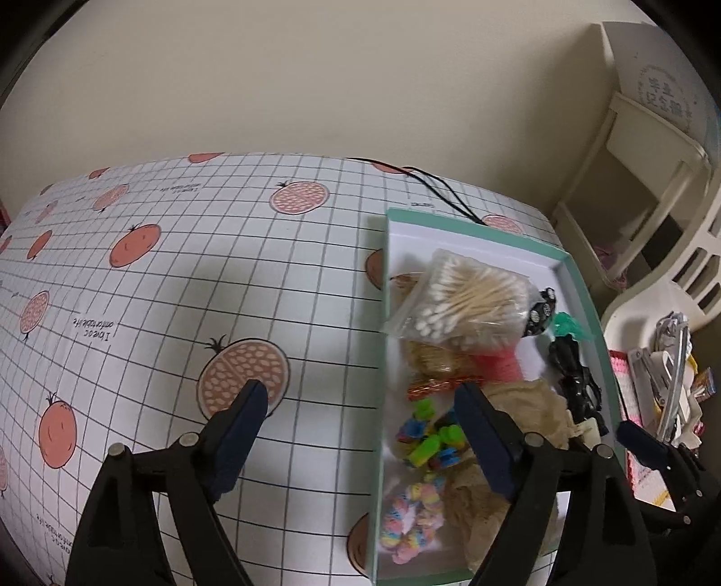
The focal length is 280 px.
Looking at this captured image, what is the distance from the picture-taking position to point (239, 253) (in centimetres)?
23.4

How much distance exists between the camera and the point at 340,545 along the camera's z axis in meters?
0.121

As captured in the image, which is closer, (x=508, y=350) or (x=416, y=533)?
(x=416, y=533)

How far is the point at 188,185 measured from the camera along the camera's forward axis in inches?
11.44

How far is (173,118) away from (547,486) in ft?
2.054

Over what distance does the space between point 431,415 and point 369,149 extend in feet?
1.382

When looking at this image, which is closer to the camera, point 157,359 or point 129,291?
point 157,359

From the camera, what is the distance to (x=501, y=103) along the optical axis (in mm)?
301

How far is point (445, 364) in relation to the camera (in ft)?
0.564

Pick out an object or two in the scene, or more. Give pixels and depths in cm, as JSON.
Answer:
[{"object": "desk", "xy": [180, 280], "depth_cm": 20.9}]

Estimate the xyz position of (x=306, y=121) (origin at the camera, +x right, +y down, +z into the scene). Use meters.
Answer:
(-0.086, -0.305, 0.367)

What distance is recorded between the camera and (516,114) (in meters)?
0.309

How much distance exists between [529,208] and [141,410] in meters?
0.546

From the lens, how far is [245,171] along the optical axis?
0.314 metres

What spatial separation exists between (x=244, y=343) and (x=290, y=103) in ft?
1.258

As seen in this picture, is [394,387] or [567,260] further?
[567,260]

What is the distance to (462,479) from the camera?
12.7cm

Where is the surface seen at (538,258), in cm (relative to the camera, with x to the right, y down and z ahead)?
(21.0, -6.1, 27.3)
